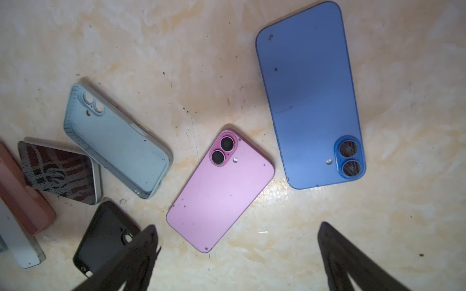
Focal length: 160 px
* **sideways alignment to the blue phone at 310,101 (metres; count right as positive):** 0.068
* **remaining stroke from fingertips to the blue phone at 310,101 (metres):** 0.084
